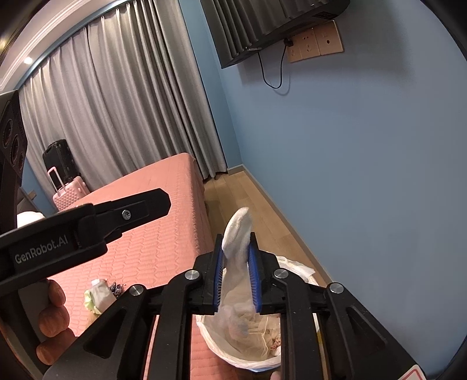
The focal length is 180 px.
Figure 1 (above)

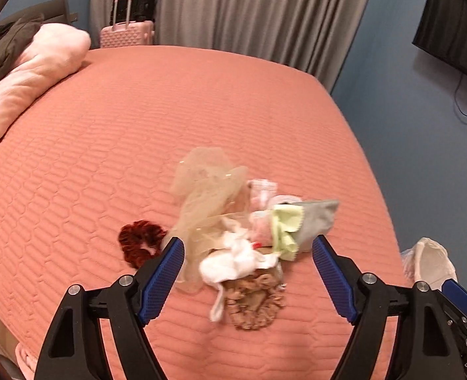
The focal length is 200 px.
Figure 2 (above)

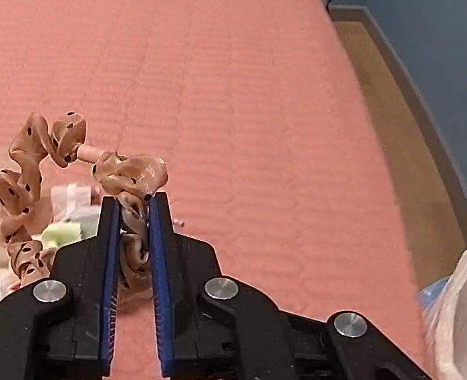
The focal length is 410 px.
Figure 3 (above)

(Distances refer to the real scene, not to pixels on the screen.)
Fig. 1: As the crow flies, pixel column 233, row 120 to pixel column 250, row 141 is 44 centimetres.
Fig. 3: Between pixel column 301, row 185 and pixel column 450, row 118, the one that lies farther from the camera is pixel column 450, row 118.
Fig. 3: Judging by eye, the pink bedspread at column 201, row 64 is 60 centimetres from the camera.
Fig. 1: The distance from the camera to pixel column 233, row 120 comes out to 168 centimetres.
